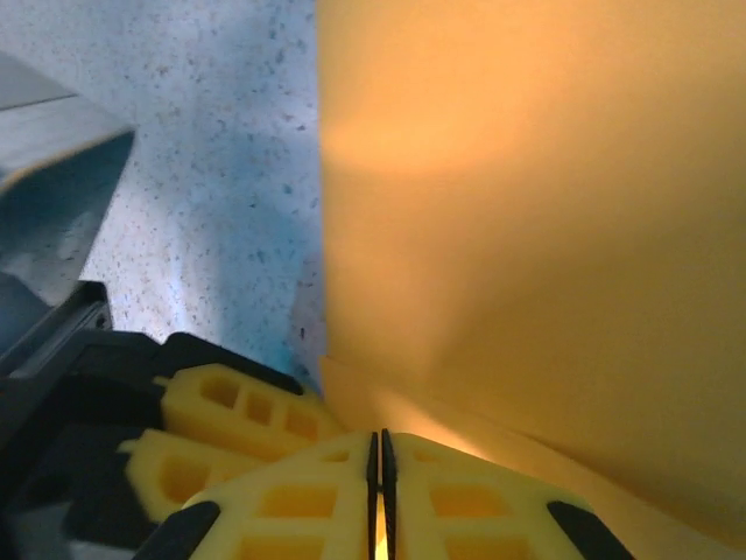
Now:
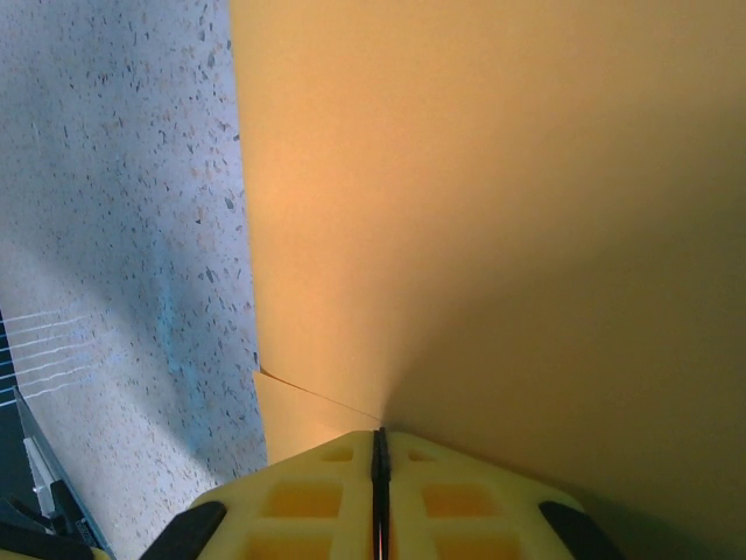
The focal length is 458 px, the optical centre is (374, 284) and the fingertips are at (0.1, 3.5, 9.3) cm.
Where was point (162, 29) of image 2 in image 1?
[230, 27]
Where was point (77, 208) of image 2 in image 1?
[120, 193]
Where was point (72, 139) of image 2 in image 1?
[122, 126]
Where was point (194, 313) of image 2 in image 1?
[240, 291]
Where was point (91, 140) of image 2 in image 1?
[143, 128]
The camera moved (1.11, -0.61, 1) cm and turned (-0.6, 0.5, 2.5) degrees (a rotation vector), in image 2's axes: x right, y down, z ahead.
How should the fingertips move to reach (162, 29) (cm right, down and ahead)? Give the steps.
In image 1: (230, 27)
Lens distortion: small
With the camera's turn undone = (230, 27) rotated by (0.6, -0.5, -2.5) degrees = (213, 27)
Shift in x = 213 - 162 = 51 px
Pixels from centre = 213 - 374 = -161 px
Depth = (focal length * move right - pixels from centre * move ahead) / shift = (458 * 1.11 - (-161) * 1) / 51 = (508.38 - (-161)) / 51 = 669.38 / 51 = 13.1 cm
Right of the camera ≈ -6.2 cm
Down from the camera ≈ -7.4 cm
Offset = (right, down, depth) - fingertips = (-6.2, -7.4, 13.1) - (0.1, 3.5, 9.3) = (-6.3, -10.9, 3.8) cm
Between the fingers? no
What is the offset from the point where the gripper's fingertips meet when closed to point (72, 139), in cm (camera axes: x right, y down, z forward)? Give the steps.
In image 1: (122, 126)
Lens distortion: small
With the camera's turn undone = (122, 126) rotated by (0.6, -0.5, -2.5) degrees = (109, 131)
Shift in x = 109 - 72 = 37 px
Pixels from centre = 109 - 374 = -265 px
Depth = (focal length * move right - pixels from centre * move ahead) / shift = (458 * 1.11 - (-265) * 1) / 37 = (508.38 - (-265)) / 37 = 773.38 / 37 = 20.9 cm
Right of the camera ≈ -14.0 cm
Down from the camera ≈ -6.7 cm
Offset = (right, down, depth) - fingertips = (-14.0, -6.7, 20.9) - (0.1, 3.5, 9.3) = (-14.1, -10.2, 11.6) cm
Between the fingers? no
